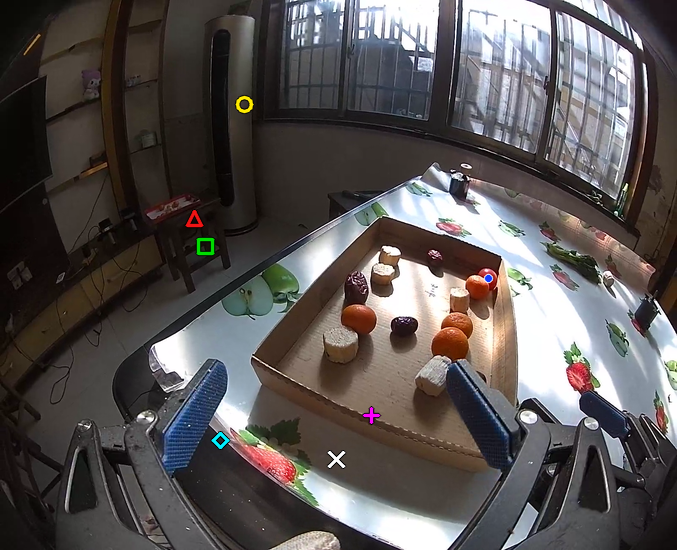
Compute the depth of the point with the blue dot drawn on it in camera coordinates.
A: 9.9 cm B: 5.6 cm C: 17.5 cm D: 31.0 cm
D
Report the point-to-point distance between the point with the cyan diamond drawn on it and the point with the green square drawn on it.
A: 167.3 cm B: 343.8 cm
A
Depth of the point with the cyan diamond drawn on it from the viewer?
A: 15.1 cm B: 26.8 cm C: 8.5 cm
A
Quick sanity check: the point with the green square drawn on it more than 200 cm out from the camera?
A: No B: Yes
A
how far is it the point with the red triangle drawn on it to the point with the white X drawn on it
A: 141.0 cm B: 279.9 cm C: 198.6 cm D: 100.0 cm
A
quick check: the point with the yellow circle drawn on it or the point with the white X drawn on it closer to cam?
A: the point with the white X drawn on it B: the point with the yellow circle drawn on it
A
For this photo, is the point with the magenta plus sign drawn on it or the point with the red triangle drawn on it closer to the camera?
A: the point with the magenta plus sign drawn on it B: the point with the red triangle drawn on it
A
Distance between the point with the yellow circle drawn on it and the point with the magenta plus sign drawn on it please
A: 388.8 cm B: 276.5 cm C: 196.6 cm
C
